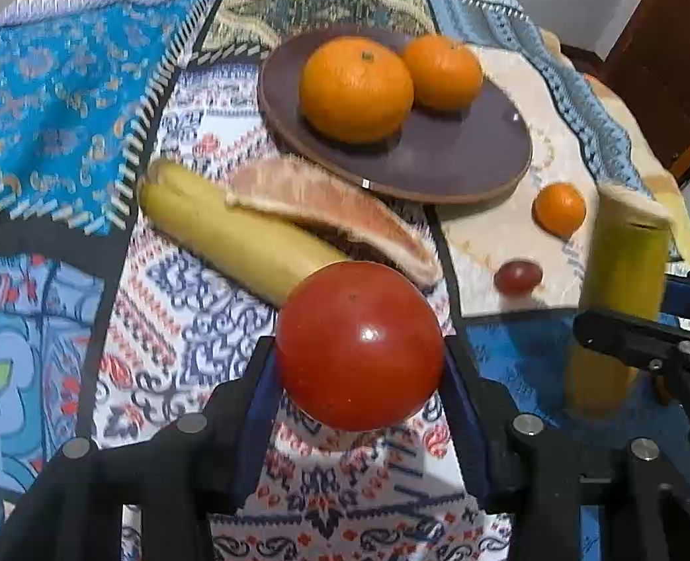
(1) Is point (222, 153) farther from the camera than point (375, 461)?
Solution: Yes
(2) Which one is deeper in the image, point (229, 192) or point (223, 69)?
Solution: Point (223, 69)
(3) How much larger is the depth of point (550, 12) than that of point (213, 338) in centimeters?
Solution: About 127.2 centimeters
